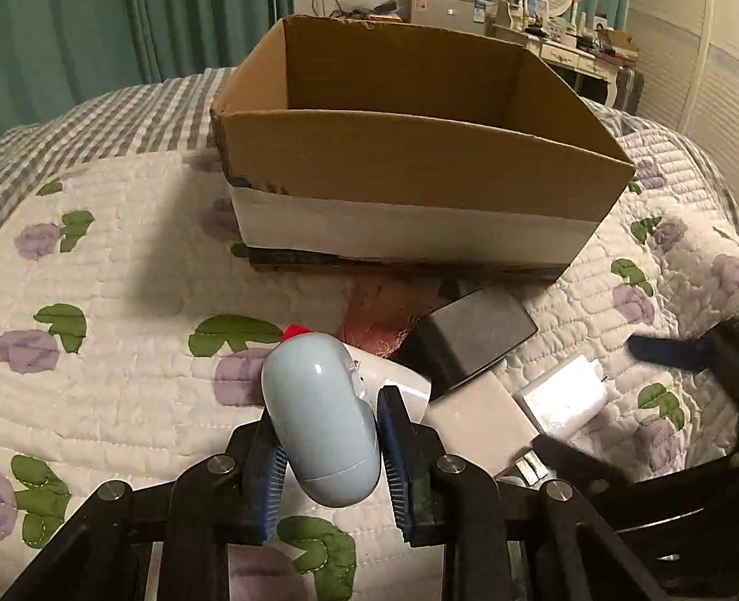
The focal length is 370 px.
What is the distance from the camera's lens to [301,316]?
0.212 m

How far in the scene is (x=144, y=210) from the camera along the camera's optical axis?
227mm

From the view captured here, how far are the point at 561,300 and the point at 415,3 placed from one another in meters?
1.731

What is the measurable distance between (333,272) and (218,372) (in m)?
0.095

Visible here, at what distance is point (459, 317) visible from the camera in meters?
0.181

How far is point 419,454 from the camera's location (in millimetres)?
81

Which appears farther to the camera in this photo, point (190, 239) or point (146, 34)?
point (146, 34)

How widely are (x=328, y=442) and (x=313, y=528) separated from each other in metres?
0.084

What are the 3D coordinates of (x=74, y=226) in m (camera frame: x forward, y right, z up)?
(0.205, -0.220, 0.057)

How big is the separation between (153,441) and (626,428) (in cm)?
26.4

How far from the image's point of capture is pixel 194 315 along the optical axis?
0.634ft

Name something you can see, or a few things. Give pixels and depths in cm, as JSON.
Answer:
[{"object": "quilt", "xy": [68, 408], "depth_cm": 13.1}, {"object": "cardboard box", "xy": [407, 181], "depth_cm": 15.9}, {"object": "pale blue case", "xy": [321, 420], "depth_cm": 8.6}]

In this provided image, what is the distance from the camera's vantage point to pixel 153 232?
0.218 metres

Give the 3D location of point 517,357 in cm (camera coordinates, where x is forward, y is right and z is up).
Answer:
(20.7, 9.0, -3.4)

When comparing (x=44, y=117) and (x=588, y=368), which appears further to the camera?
(x=44, y=117)

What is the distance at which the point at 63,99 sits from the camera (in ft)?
2.829

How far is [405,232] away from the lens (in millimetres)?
186

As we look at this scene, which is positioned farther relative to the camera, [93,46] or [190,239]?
[93,46]
